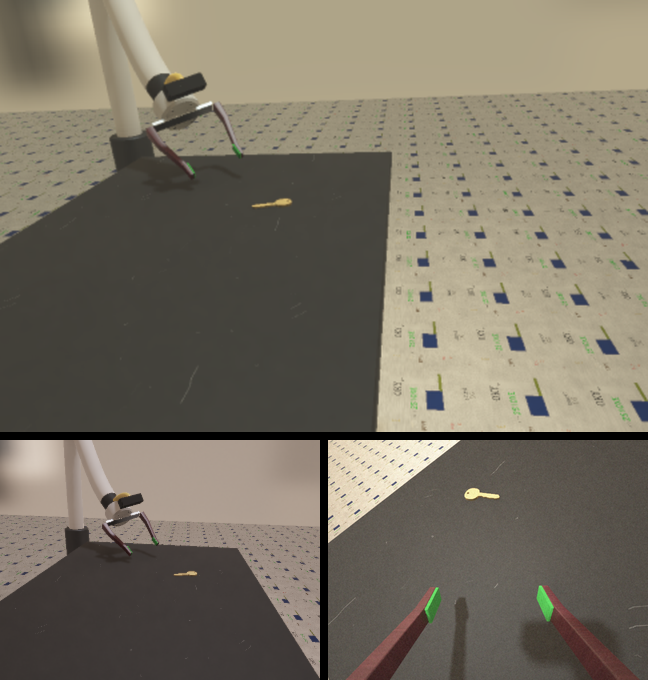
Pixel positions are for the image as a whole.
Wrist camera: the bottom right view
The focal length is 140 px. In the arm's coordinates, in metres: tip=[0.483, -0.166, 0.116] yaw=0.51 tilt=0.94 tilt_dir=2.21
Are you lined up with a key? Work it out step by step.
Key: pixel (476, 494)
Spot straight below the gripper: (494, 598)
Offset right in the picture ≈ -0.022 m
Offset up in the picture ≈ 0.160 m
Picture right, in the arm's axes = (cos(yaw), sin(yaw)) = (cos(0.51), sin(0.51)) = (0.873, 0.488)
Picture up, in the arm's axes = (-sin(yaw), cos(yaw)) = (-0.488, 0.873)
Move = offset right * picture right + offset up * picture up = -0.022 * (0.873, 0.488) + 0.160 * (-0.488, 0.873) = (-0.097, 0.129) m
Goal = tip + move = (0.483, -0.166) + (-0.097, 0.129) = (0.386, -0.037) m
Distance to move = sqrt((-0.097)^2 + 0.129^2) = 0.161 m
Lined up (within 0.02 m)? 0.161 >= 0.02, so no
